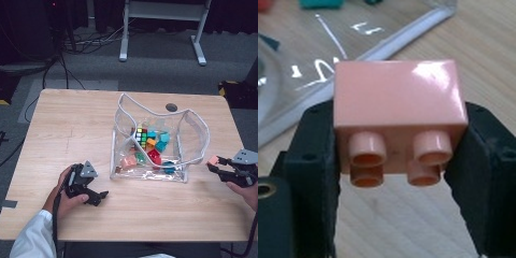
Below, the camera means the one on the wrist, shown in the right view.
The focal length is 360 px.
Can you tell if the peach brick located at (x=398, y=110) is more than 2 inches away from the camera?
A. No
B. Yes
B
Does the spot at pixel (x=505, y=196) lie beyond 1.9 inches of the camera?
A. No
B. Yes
B
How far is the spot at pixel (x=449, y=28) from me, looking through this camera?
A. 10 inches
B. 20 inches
A
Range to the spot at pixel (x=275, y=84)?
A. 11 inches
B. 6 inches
B
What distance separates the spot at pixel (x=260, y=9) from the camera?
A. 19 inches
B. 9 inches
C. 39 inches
B
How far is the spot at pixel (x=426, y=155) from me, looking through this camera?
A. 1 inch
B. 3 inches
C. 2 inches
B
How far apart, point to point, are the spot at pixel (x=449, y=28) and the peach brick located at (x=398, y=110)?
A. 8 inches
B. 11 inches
A
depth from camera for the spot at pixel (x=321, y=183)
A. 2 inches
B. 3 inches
B
